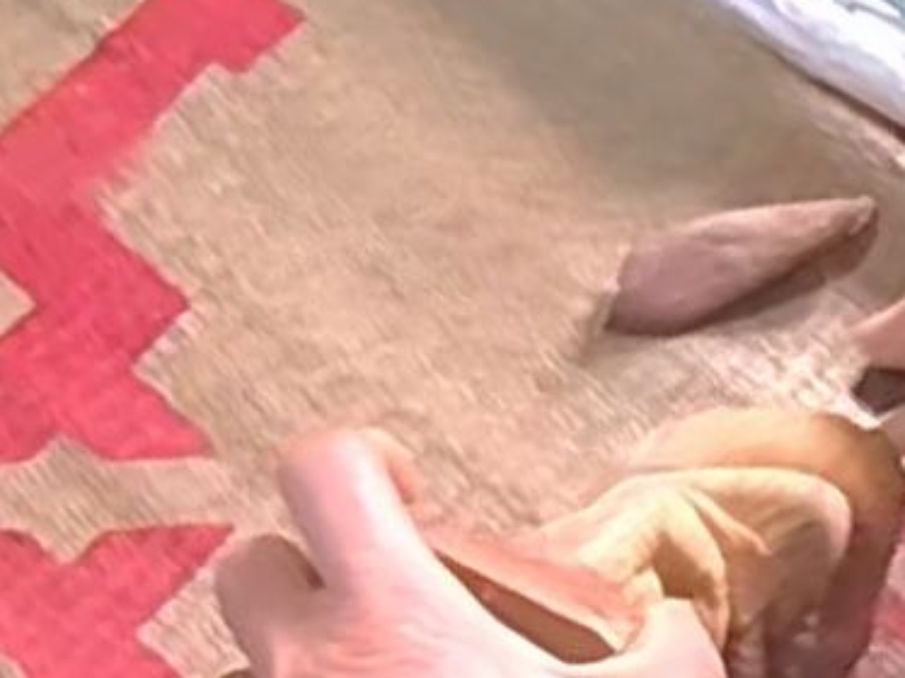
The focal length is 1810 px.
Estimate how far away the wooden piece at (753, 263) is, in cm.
60.1
